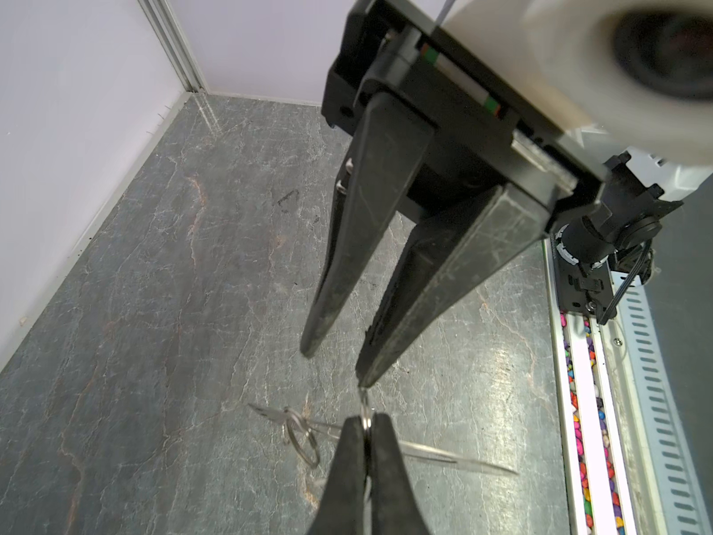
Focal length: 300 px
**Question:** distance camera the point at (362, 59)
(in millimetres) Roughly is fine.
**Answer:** approx. 91mm

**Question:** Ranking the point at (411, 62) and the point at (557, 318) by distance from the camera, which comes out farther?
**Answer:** the point at (557, 318)

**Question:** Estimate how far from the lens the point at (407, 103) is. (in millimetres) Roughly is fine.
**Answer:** approx. 80mm

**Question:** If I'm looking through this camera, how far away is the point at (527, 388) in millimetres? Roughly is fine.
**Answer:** approx. 368mm

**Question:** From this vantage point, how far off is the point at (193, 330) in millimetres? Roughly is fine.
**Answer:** approx. 417mm

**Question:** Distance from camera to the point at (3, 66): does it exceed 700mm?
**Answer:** nope

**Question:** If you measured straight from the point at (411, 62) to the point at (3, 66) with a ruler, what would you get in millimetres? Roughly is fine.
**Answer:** approx. 602mm

